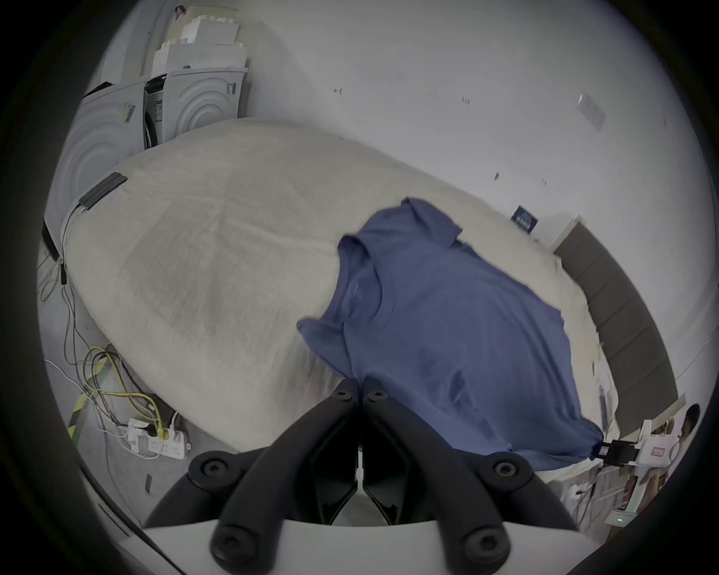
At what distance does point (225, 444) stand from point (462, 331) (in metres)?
0.353

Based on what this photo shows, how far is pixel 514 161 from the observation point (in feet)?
2.660

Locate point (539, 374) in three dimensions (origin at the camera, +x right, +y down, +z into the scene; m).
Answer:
(0.356, 0.172, 0.300)

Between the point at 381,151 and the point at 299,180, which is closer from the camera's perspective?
the point at 299,180

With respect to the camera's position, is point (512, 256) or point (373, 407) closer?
point (373, 407)

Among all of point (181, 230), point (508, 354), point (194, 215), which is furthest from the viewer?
point (508, 354)

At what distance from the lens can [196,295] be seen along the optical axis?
0.684 ft

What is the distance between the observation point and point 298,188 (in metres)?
0.423

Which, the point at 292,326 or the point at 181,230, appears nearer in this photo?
the point at 292,326

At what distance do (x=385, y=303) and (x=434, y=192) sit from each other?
62.5cm

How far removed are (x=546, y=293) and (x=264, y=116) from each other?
1725mm

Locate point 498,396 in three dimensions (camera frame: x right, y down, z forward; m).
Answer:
(0.211, 0.166, 0.253)

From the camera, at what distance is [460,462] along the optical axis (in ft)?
0.151

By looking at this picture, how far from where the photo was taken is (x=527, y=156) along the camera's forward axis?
761 millimetres

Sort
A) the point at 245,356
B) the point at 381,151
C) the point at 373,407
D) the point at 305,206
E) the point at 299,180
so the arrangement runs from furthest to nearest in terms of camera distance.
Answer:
the point at 381,151, the point at 299,180, the point at 305,206, the point at 245,356, the point at 373,407

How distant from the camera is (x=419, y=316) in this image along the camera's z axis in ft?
0.989

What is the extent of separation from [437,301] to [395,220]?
0.208 meters

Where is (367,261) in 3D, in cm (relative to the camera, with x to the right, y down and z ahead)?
(1.2, -4.1, 32.5)

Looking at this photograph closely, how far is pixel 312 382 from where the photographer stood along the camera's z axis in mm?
200

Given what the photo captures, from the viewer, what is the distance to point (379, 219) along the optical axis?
423 mm

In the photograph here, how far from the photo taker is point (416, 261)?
376 mm

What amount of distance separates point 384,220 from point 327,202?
12.3cm

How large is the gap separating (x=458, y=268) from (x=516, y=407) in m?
0.290
